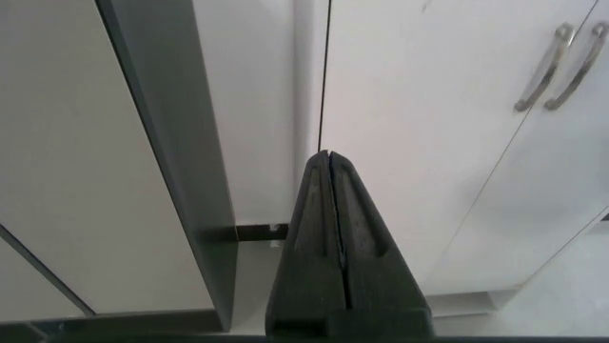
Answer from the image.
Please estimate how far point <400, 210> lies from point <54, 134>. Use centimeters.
46.0 cm
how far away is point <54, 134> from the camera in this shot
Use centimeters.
35.0 cm
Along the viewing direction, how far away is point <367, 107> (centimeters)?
35.5 cm
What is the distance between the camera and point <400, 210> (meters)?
0.476 m
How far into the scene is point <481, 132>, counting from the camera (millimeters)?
390 mm
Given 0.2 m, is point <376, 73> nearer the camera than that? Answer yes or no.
No
